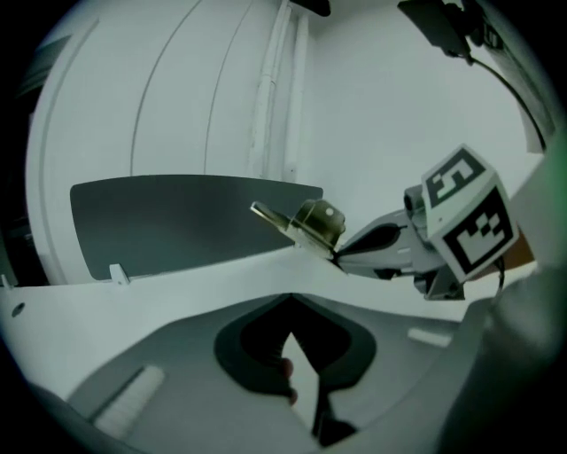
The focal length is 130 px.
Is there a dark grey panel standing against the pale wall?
Yes, a dark grey panel stands in front of the pale wall.
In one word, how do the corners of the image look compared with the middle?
Darker
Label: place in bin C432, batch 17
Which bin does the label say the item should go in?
Bin C432
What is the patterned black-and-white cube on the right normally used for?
Its markers are normally used to let a camera track position and orientation.
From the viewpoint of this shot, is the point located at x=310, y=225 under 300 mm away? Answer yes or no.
yes
